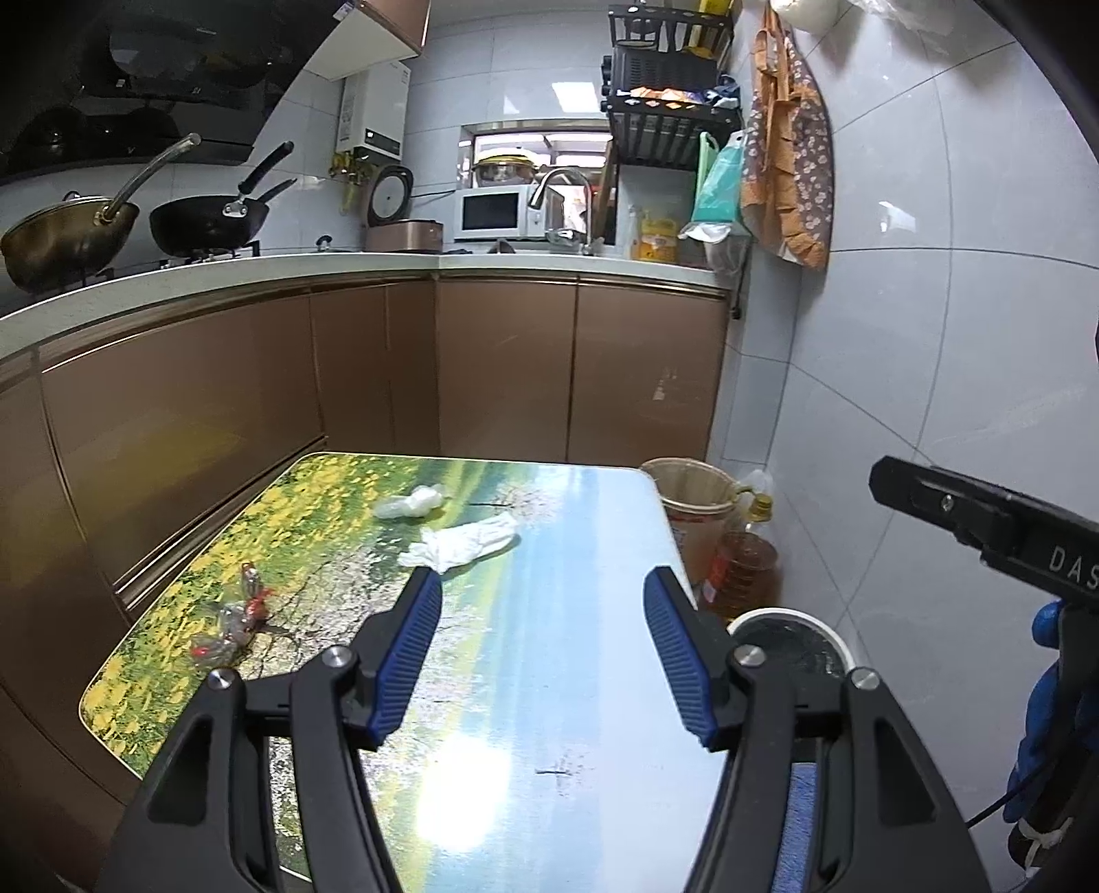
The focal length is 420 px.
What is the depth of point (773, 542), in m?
0.956
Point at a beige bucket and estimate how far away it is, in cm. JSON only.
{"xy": [700, 494], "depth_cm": 111.9}
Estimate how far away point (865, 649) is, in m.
0.471
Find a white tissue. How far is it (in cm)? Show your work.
Pixel: (452, 547)
Edges: (398, 556), (515, 535)
Span in the image = sqrt((515 - 398)**2 + (556 - 535)**2) = 119 px
Real span ~ 13.0 cm
Distance = focal length * real span / span in the image = 420 * 13.0 / 119 = 45.9 cm
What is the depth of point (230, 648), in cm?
26.5
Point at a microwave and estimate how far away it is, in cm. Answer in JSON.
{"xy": [490, 212], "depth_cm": 156.1}
